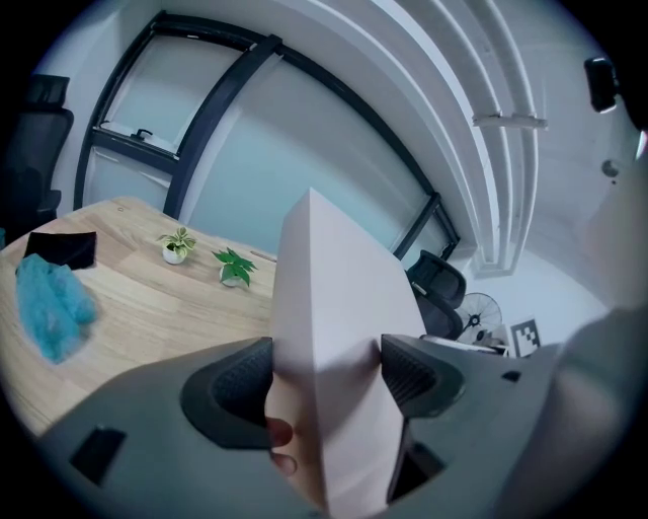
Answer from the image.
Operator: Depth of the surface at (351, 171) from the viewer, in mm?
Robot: 934 millimeters.
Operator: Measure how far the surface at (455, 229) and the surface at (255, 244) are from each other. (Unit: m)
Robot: 2.110 meters.
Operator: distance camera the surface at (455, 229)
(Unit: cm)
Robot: 149.2 centimeters.
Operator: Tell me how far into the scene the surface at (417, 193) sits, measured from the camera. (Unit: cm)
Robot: 116.8 centimeters.
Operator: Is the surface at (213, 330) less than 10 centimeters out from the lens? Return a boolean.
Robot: False
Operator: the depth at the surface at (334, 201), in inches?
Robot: 39.2 inches.
